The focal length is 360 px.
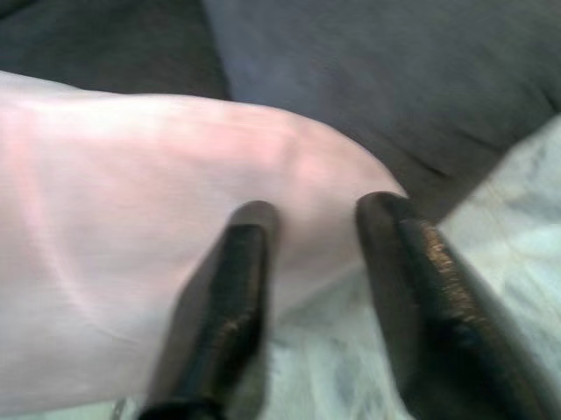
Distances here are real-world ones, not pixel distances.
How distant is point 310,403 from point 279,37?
652 mm

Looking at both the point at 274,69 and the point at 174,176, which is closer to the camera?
the point at 174,176

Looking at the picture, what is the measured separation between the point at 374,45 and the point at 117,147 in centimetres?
19.3

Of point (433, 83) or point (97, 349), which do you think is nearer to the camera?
point (97, 349)

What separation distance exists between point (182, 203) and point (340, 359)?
66.4cm

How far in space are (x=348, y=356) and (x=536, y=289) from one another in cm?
37.1

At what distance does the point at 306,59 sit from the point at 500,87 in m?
0.129

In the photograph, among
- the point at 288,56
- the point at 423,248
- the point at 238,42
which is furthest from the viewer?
the point at 238,42

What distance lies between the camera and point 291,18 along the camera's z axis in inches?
10.98

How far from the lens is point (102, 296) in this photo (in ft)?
0.339

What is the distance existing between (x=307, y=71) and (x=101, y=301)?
21.5 cm

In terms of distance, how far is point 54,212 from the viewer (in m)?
0.107

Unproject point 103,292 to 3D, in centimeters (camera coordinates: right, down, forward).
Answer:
(-5.1, 2.7, 10.3)

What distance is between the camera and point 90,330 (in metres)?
0.105

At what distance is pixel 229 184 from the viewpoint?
0.105 metres

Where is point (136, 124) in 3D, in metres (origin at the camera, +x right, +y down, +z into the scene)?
(-0.044, -0.024, 0.109)

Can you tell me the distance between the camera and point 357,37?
0.244 metres

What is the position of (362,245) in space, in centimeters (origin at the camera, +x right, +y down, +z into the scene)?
(2.1, 1.1, 8.9)

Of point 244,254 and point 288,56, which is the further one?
point 288,56

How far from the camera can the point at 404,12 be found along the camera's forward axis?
0.234 m

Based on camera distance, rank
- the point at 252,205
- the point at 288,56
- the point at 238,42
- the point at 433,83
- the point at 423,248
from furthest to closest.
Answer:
1. the point at 238,42
2. the point at 288,56
3. the point at 433,83
4. the point at 252,205
5. the point at 423,248

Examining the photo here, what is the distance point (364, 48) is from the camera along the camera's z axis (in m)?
0.240

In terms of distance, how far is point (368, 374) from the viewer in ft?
2.161
